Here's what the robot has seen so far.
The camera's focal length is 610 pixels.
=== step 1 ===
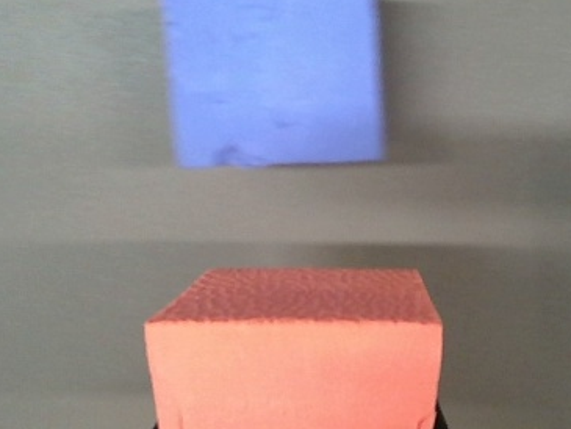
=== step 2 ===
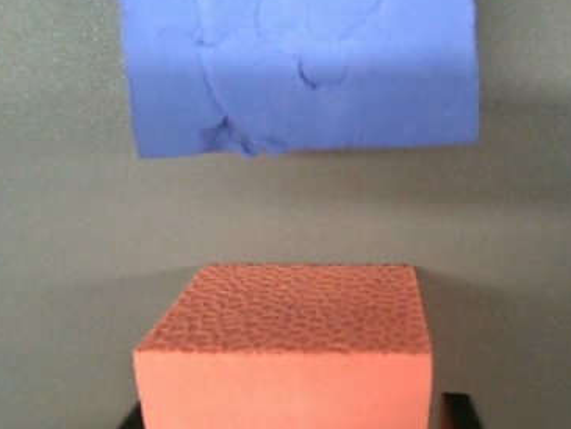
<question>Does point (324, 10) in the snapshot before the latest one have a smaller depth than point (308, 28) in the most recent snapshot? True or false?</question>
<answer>False.</answer>
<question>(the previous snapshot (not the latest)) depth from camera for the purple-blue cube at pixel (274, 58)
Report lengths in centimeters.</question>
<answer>17.7 cm.</answer>
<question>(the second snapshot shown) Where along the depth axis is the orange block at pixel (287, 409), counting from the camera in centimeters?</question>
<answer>12.2 cm.</answer>
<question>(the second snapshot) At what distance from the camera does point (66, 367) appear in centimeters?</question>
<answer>19.0 cm.</answer>
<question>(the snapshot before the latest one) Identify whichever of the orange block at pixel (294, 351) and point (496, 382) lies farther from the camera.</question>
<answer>Point (496, 382).</answer>
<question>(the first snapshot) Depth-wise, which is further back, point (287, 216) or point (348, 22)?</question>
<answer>Point (287, 216).</answer>
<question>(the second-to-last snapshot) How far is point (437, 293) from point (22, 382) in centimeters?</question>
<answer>18.2 cm.</answer>
